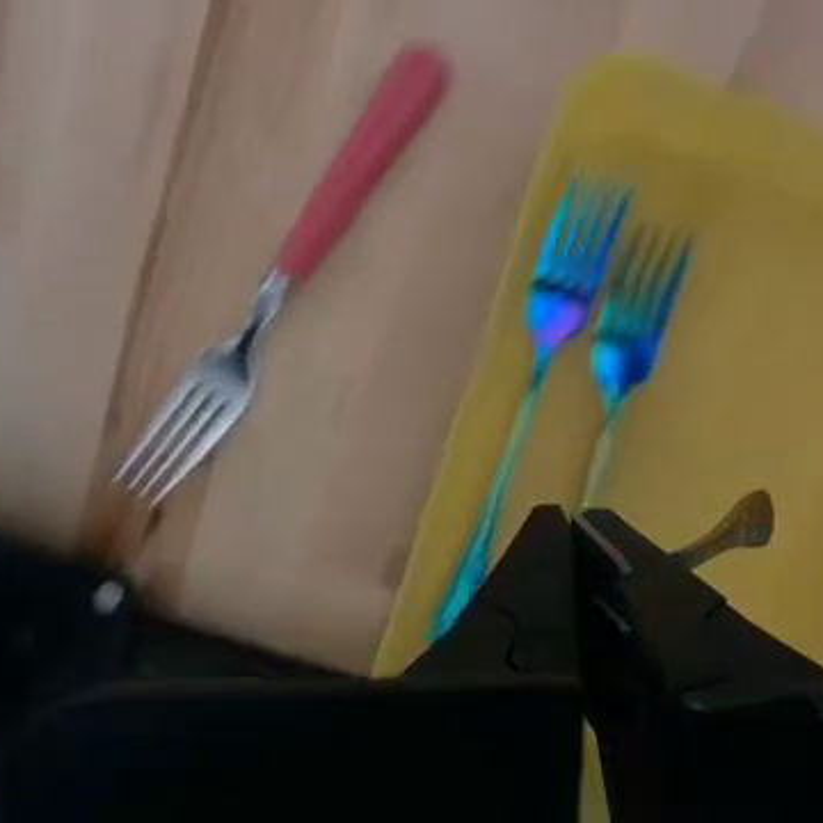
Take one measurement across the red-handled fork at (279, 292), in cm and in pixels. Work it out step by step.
Real size: about 20.9 cm
Endpoints: (141, 499), (440, 52)
Apparent size = sqrt((440 - 141)^2 + (499 - 52)^2) = 538 px
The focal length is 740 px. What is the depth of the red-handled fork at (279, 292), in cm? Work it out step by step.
Depth = focal length * real size / apparent size = 740 * 20.9 / 538 = 28.7 cm
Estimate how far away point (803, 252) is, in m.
0.292
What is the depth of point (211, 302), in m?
0.286
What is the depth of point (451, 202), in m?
0.282
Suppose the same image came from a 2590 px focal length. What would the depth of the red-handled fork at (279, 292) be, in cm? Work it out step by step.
Depth = focal length * real size / apparent size = 2590 * 20.9 / 538 = 100.6 cm
